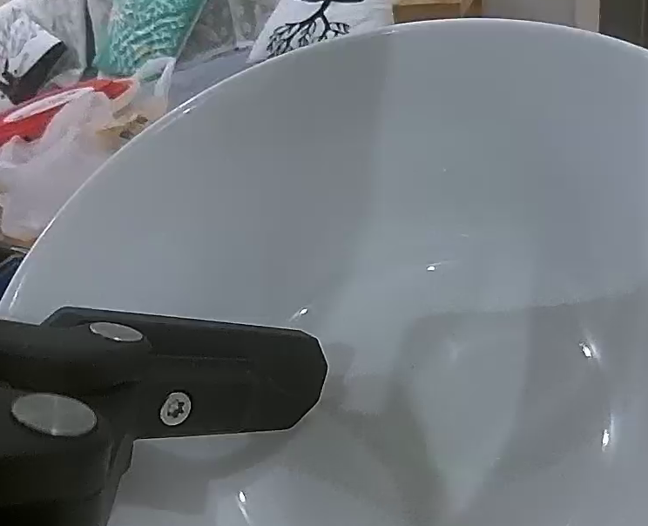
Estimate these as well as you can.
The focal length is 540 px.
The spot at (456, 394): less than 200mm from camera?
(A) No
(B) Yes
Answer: B
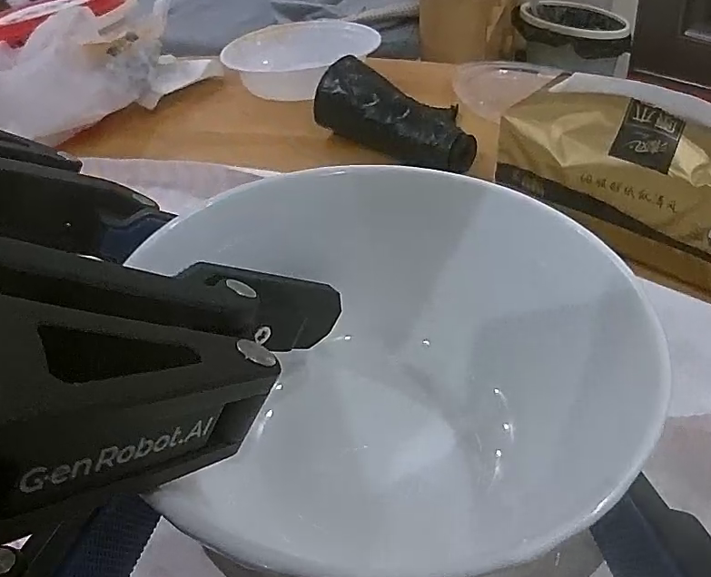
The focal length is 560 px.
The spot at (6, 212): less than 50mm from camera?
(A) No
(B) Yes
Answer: A
